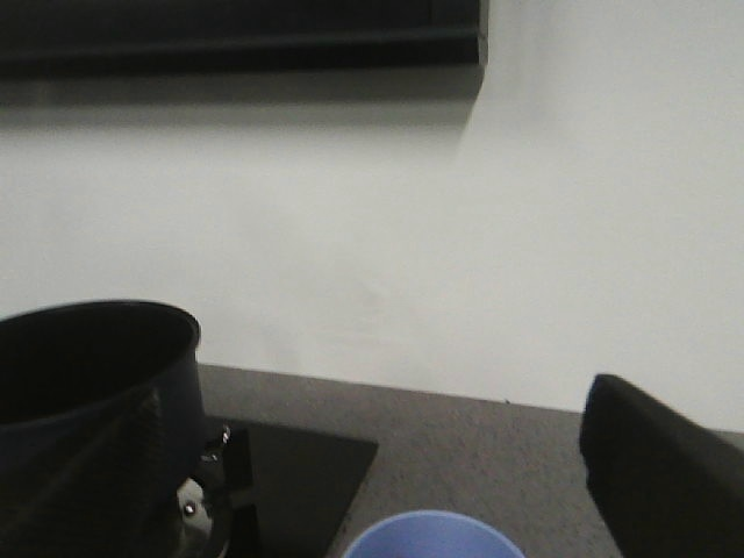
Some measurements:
**whats the distance to the pale blue cup from the gripper fingers
Report lengths in centimeters. Digits only.**
19.2

